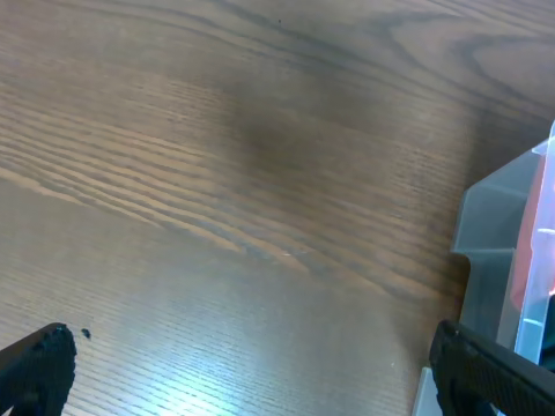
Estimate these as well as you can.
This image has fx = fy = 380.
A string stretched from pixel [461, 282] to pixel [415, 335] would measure 2.5 inches.
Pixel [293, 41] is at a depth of 15.1 inches.
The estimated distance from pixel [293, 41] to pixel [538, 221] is 10.7 inches.
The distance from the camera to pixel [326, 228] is 13.8 inches.
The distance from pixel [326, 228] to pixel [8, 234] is 11.8 inches.
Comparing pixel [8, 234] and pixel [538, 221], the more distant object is pixel [8, 234].
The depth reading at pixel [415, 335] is 13.3 inches.
